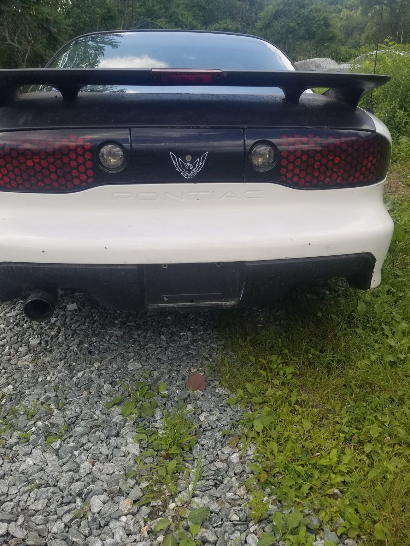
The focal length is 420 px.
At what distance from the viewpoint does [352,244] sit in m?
1.76

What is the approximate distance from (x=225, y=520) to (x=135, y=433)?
1.76 feet

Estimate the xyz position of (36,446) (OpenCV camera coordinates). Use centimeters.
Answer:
(-69, 72, 172)

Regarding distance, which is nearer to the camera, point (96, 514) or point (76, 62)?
point (96, 514)

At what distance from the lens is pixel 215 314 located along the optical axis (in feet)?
8.61

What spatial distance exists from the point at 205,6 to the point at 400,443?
41314 millimetres

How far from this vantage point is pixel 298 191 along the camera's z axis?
1.74 metres

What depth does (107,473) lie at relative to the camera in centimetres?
160

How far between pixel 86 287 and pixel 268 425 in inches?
37.7

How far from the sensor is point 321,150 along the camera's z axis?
1.71 metres

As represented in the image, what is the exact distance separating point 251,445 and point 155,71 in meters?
1.49

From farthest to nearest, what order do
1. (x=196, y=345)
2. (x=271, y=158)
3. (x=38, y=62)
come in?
(x=38, y=62) → (x=196, y=345) → (x=271, y=158)

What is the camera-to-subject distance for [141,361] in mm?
2215

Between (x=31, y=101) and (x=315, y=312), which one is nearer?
(x=31, y=101)

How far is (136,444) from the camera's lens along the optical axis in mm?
1727

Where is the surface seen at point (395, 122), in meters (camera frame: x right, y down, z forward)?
(2.50, -1.98, 5.63)

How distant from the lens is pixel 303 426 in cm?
176

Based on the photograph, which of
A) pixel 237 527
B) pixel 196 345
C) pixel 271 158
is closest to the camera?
pixel 237 527

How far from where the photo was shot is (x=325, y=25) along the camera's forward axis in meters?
49.9

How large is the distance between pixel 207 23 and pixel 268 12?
17.9 meters

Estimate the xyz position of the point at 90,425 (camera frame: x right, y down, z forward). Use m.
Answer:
(-0.50, 0.67, 1.82)

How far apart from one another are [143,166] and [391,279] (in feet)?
6.23

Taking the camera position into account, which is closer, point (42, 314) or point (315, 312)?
point (42, 314)
